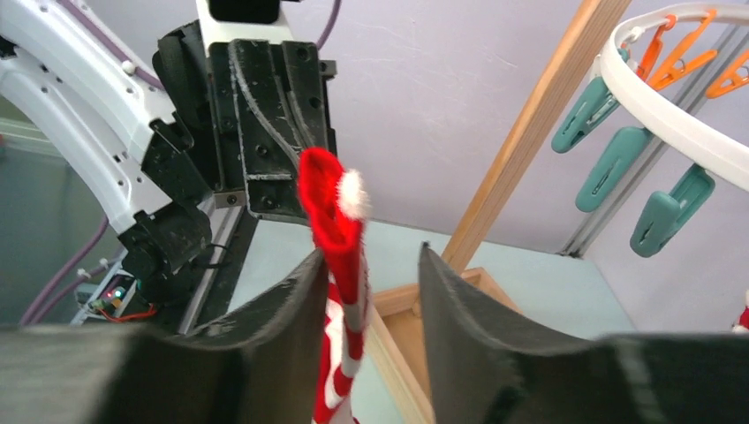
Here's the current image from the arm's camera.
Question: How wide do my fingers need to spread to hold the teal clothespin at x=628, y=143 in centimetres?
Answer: Somewhere near 1.6 cm.

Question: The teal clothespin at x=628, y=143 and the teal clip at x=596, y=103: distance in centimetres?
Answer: Estimated: 6.1 cm.

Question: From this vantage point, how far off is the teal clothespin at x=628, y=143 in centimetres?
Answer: I'd estimate 22.0 cm.

